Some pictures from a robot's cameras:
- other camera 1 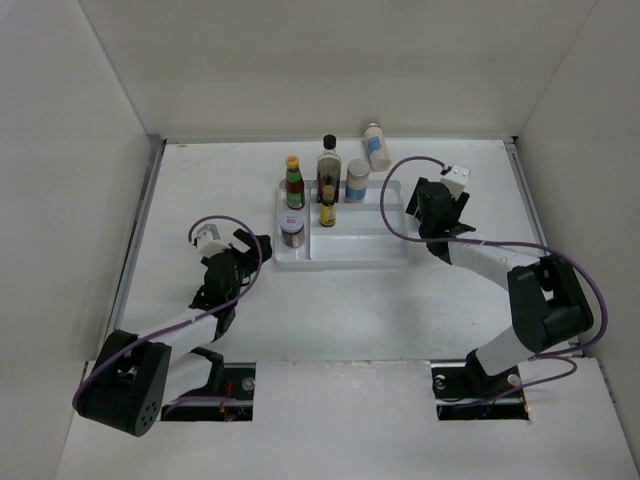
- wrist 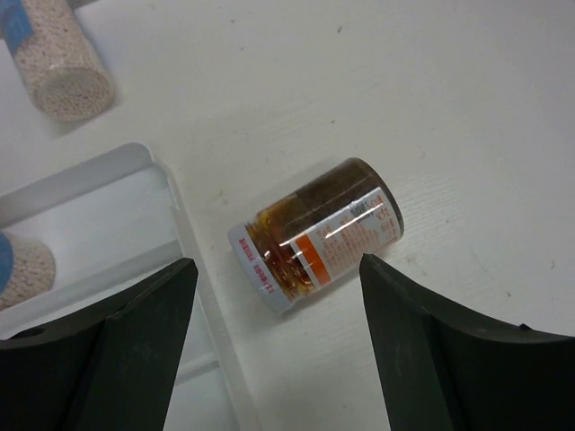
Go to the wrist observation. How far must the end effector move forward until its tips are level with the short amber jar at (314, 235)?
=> 4.0 cm
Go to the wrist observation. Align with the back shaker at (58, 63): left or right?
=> left
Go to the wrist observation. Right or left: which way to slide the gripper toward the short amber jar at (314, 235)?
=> right
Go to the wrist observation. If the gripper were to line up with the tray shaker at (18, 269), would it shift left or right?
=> left
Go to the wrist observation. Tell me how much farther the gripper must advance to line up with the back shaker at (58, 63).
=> 17.1 cm
